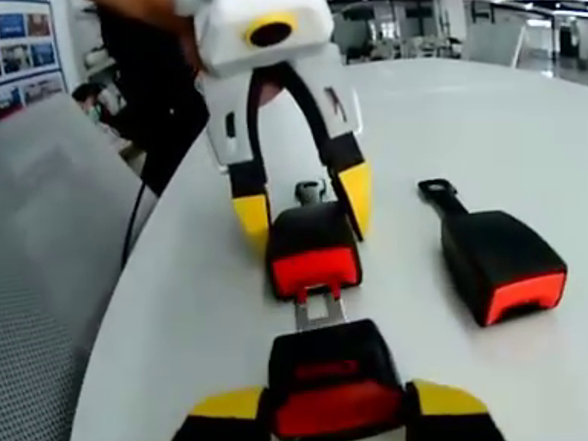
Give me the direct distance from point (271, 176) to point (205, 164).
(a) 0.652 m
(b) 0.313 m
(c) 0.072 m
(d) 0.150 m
(d) 0.150 m

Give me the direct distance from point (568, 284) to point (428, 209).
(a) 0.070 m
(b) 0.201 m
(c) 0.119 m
(c) 0.119 m

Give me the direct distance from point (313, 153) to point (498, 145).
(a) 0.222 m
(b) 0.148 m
(a) 0.222 m

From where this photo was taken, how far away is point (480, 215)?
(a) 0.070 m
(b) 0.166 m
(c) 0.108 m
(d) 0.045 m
(b) 0.166 m

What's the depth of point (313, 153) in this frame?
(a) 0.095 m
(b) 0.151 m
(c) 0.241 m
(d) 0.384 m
(d) 0.384 m

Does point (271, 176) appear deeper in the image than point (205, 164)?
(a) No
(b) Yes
(a) No

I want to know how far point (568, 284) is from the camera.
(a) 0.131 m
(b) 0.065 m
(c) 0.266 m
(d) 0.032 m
(a) 0.131 m

